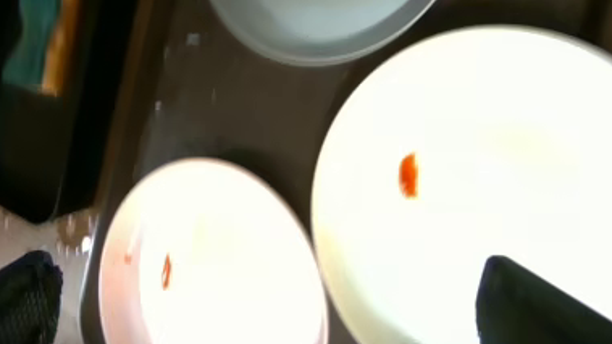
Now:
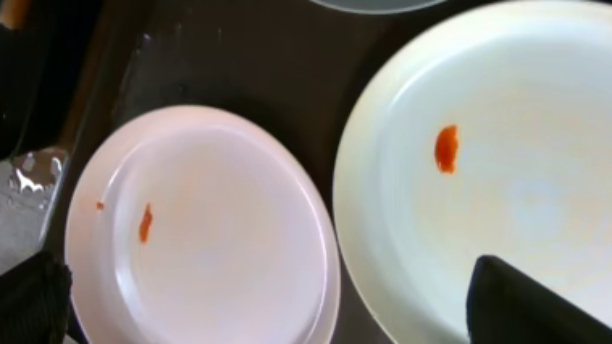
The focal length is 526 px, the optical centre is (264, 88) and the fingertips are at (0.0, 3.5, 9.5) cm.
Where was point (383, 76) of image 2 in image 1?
[343, 114]
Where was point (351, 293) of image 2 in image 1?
[337, 320]
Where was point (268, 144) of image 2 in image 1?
[261, 188]
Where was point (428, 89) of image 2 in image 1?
[386, 120]
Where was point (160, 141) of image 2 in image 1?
[174, 193]
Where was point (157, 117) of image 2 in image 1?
[170, 171]
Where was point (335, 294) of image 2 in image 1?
[326, 324]
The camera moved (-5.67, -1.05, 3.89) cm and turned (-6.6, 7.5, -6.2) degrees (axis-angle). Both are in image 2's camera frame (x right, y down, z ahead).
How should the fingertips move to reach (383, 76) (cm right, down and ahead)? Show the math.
Match in image 1: (343, 114)
Lens distortion: small
Corrected for the turn = (343, 114) rotated by (6.6, -7.5, 6.2) degrees = (274, 58)
Disparity in x = 274 - 383 = -109 px
Pixels from centre = 274 - 264 = 10 px
Depth = (focal length * move right - pixels from centre * move ahead) / disparity = (526 * (-5.67) - 10 * 3.89) / (-109) = (-2982.42 - 38.9) / (-109) = -3021.32 / (-109) = 27.7 cm
Right of the camera = (x - centre x) * depth / focal length = (383 - 264) * 27.7 / 526 = 6.3 cm
Down from the camera = (y - centre y) * depth / focal length = (76 - 88) * 27.7 / 526 = -0.6 cm
Offset = (right, down, depth) - fingertips = (6.3, -0.6, 27.7) - (0.0, 3.5, 9.5) = (6.3, -4.1, 18.2) cm
If I closed now, would that point be between the fingertips? no
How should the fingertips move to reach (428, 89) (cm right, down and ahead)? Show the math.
Match in image 1: (386, 120)
Lens distortion: small
Corrected for the turn = (386, 120) rotated by (6.6, -7.5, 6.2) degrees = (314, 68)
Disparity in x = 314 - 428 = -114 px
Pixels from centre = 314 - 264 = 50 px
Depth = (focal length * move right - pixels from centre * move ahead) / disparity = (526 * (-5.67) - 50 * 3.89) / (-114) = (-2982.42 - 194.5) / (-114) = -3176.92 / (-114) = 27.9 cm
Right of the camera = (x - centre x) * depth / focal length = (428 - 264) * 27.9 / 526 = 8.7 cm
Down from the camera = (y - centre y) * depth / focal length = (89 - 88) * 27.9 / 526 = 0.1 cm
Offset = (right, down, depth) - fingertips = (8.7, 0.1, 27.9) - (0.0, 3.5, 9.5) = (8.7, -3.4, 18.4) cm
If I closed now, would that point be between the fingertips? no
